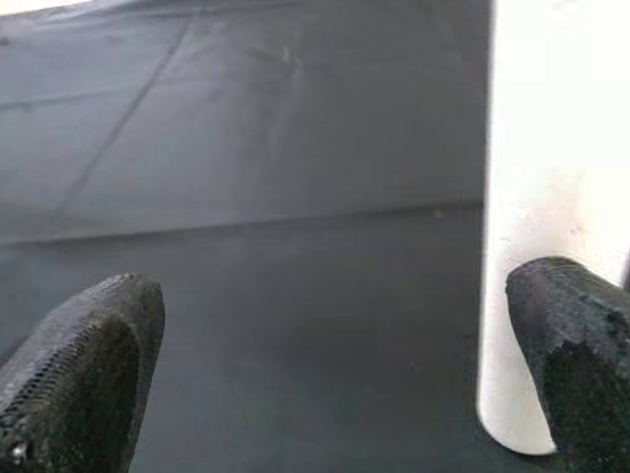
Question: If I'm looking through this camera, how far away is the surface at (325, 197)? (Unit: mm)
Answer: 259 millimeters

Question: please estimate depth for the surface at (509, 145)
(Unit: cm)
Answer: 10.6 centimeters

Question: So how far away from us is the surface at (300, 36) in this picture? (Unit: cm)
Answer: 47.2 centimeters

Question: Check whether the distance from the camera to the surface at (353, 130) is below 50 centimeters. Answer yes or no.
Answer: Yes

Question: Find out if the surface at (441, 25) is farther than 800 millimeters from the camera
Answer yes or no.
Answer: No

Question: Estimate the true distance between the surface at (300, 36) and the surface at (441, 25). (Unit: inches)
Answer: 4.9 inches

